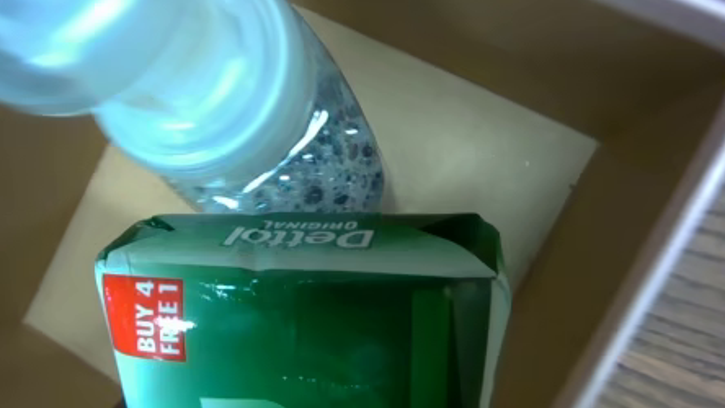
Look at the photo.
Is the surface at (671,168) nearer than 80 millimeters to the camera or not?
Nope
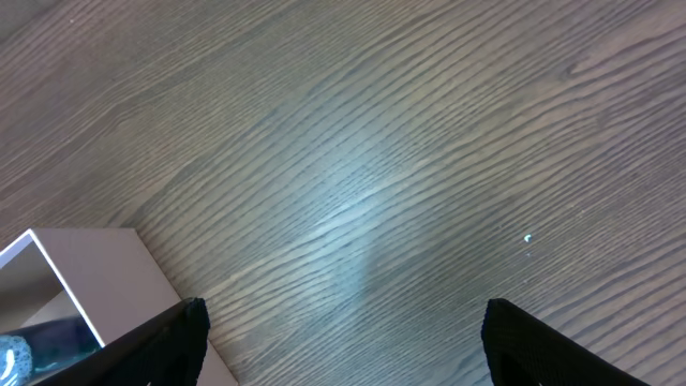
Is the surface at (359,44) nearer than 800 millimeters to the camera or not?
Yep
